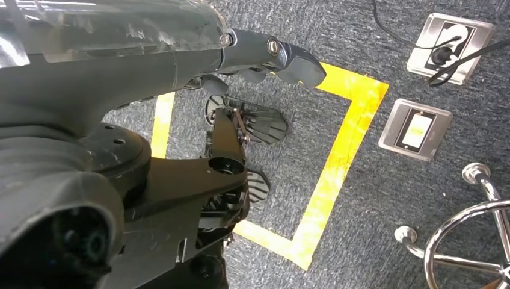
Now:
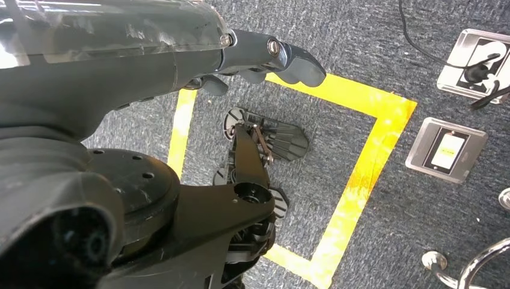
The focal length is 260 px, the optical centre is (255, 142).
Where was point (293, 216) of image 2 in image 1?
[274, 198]
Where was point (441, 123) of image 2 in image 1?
[410, 104]
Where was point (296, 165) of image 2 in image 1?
[276, 148]
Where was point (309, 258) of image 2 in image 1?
[290, 238]
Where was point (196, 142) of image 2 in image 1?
[179, 129]
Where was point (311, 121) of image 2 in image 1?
[290, 105]
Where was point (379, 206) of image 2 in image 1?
[355, 186]
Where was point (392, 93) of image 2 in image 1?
[366, 76]
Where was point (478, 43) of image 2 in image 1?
[443, 27]
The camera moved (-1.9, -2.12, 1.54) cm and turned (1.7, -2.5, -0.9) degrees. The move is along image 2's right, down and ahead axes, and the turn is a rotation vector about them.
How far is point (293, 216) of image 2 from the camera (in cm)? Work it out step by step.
In image 1: (274, 198)
Lens distortion: small
Without the rotation = (274, 198) rotated by (-1.7, 2.5, 0.9) degrees = (285, 207)
Shift in y = 207 - 216 = -9 px, too small to triangulate
Depth ≈ 69.2 cm
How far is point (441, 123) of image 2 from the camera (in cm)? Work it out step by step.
In image 1: (410, 104)
Lens distortion: small
Without the rotation = (410, 104) rotated by (-1.7, 2.5, 0.9) degrees = (426, 113)
Shift in x = 426 - 441 = -15 px
Pixels from centre = 426 - 255 = 171 px
Depth = (focal length × move right - pixels from centre × move ahead) / shift = (260 × (-1.9) - 171 × 1.54) / (-15) = (-494 - 263.34) / (-15) = -757.34 / (-15) = 50.5 cm
